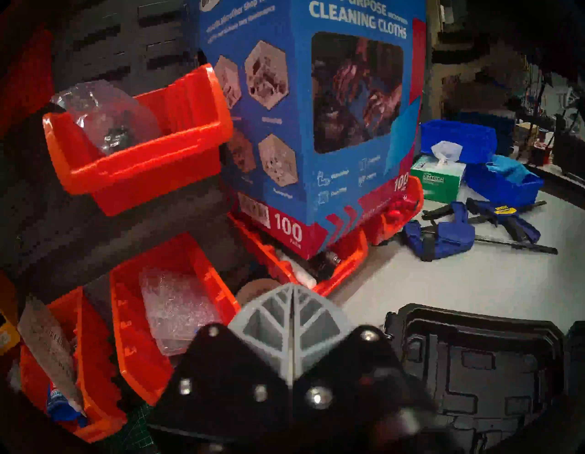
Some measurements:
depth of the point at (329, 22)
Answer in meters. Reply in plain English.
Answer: It's roughly 0.11 m from the lens.
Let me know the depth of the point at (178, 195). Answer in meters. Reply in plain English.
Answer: Roughly 0.28 m.
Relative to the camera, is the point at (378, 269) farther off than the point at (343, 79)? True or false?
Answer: true
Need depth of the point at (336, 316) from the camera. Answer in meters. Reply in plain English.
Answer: Roughly 0.09 m from the viewpoint.
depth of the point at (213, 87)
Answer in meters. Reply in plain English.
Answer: Roughly 0.13 m from the viewpoint.
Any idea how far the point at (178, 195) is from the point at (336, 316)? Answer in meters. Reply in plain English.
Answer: 0.27 m or so.
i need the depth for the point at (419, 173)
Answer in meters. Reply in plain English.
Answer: The depth is 0.51 m.
